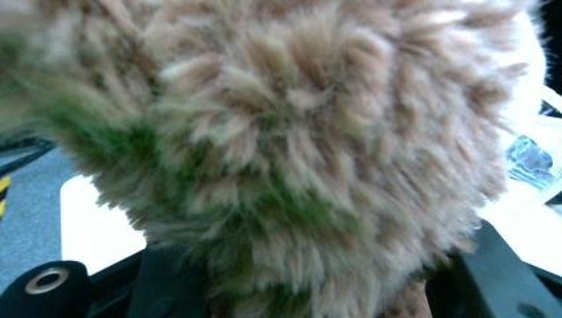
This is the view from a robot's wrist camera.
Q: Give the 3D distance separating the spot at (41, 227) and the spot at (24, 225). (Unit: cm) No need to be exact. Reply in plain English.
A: The actual distance between the spot at (41, 227) and the spot at (24, 225) is close to 7 centimetres.
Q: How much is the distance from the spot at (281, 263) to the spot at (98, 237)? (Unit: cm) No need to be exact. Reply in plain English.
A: The actual distance between the spot at (281, 263) and the spot at (98, 237) is close to 38 centimetres.
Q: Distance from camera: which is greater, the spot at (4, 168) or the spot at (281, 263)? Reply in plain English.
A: As for the spot at (4, 168) and the spot at (281, 263), the farther away is the spot at (4, 168).
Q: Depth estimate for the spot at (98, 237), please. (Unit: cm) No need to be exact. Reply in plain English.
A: From the viewpoint of this photo, the spot at (98, 237) is 36 centimetres away.
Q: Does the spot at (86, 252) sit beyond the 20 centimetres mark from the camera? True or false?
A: True.
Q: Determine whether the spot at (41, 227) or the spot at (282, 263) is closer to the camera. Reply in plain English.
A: Comparing the spot at (41, 227) and the spot at (282, 263), the smaller distance from the camera belongs to the spot at (282, 263).
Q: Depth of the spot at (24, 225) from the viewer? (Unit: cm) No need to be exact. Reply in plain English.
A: From the viewpoint of this photo, the spot at (24, 225) is 109 centimetres away.
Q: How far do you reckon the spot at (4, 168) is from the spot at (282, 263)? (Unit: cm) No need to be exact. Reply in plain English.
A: The straight-line distance between the spot at (4, 168) and the spot at (282, 263) is 175 centimetres.
